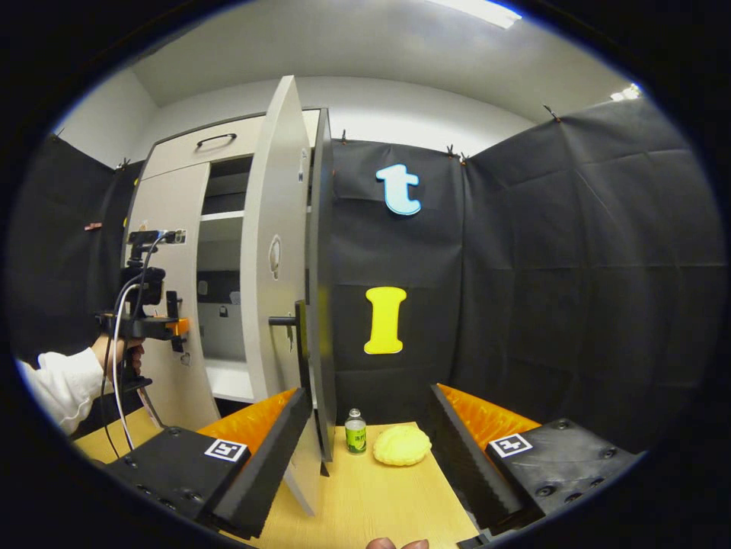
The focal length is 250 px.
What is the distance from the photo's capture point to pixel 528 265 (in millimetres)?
668

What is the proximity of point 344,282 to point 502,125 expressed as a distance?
4.924ft

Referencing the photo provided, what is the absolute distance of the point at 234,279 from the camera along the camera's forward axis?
60.7 cm

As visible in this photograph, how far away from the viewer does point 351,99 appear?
971 millimetres

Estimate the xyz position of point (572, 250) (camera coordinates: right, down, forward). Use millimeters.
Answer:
(596, -84, 511)

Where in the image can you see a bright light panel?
[477, 11]

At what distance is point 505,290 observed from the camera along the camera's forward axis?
2.450 feet

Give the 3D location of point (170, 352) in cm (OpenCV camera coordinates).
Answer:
(-41.6, 18.5, 36.7)

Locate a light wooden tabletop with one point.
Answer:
(378, 499)

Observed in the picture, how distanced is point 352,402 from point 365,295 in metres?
0.495

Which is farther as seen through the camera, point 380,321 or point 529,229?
point 380,321

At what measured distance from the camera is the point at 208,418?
1.230ft

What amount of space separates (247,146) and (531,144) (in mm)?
879

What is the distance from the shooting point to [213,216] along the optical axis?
402 millimetres

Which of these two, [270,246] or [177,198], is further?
[177,198]

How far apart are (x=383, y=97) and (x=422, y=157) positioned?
1.793 ft

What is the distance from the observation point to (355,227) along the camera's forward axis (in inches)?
34.60

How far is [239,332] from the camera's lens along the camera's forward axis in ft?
1.976

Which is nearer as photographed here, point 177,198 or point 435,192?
point 177,198
